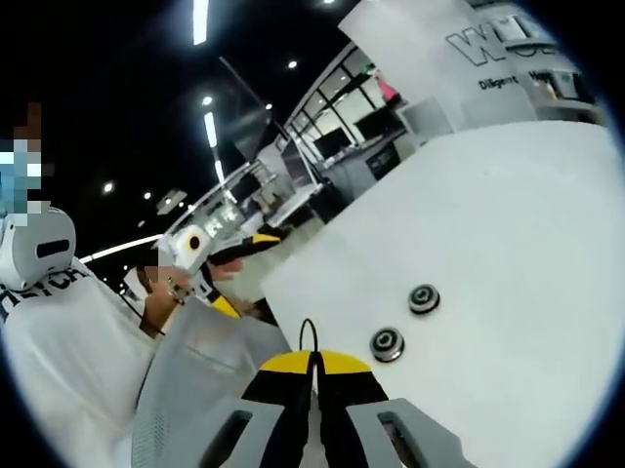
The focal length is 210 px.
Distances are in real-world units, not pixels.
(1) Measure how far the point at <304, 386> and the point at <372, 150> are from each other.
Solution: Just about 235.5 centimeters.
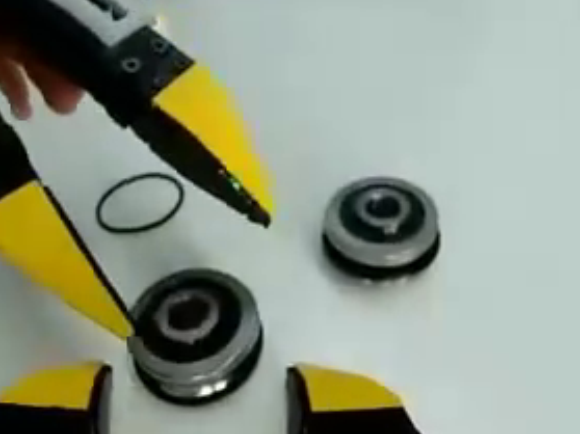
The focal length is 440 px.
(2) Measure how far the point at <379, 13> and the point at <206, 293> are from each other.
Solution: Just about 33.2 centimeters.
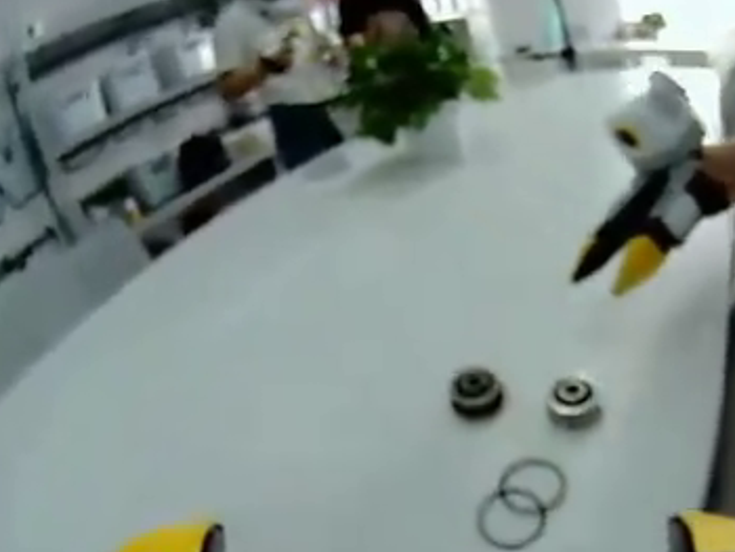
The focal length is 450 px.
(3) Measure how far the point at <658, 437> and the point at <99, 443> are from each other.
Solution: Just about 60.4 centimeters.
